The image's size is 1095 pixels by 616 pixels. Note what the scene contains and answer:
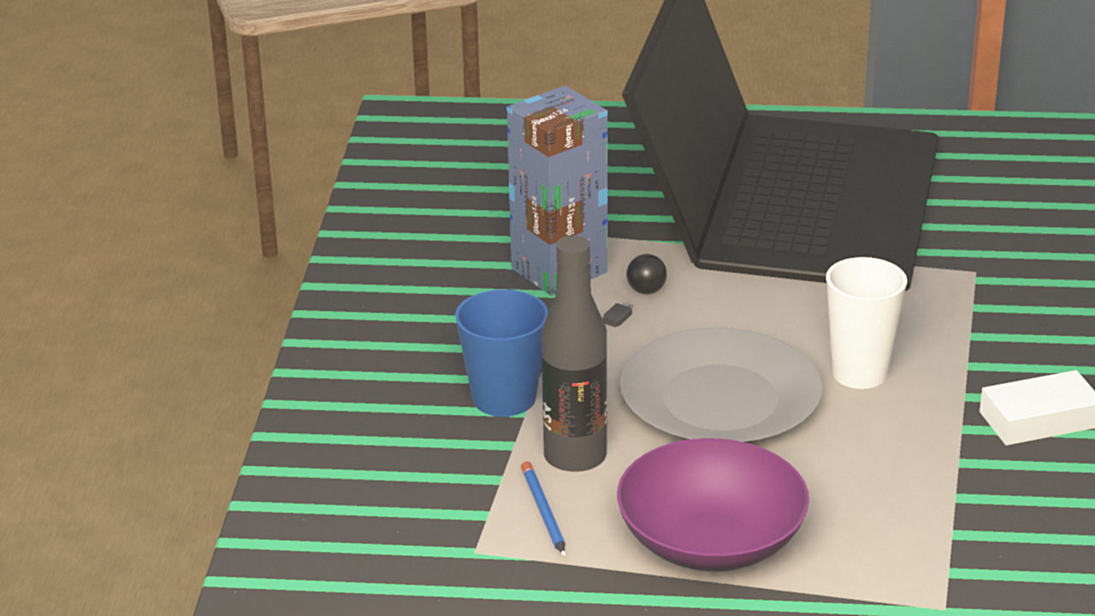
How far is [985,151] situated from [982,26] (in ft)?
3.448

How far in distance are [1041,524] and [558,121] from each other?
629 mm

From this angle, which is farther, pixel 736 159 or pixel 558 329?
pixel 736 159

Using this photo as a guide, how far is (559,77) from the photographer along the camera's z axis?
4538mm

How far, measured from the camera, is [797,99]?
4.442m

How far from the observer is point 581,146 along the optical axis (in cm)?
229.1

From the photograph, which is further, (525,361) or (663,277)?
(663,277)

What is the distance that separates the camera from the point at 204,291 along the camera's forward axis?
387.8 centimetres

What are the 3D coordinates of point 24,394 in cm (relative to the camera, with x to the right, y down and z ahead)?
(-84.4, 14.0, 362.4)

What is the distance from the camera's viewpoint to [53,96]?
4.501 metres

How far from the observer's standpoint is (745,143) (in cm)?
260.9

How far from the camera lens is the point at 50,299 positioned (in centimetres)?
386.5

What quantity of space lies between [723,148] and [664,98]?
17.3 cm

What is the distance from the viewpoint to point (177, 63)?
4615mm

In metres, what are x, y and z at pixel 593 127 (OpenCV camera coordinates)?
(0.047, -0.184, 2.289)

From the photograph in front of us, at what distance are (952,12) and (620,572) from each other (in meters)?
1.999

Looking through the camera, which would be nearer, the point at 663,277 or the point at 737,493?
the point at 737,493
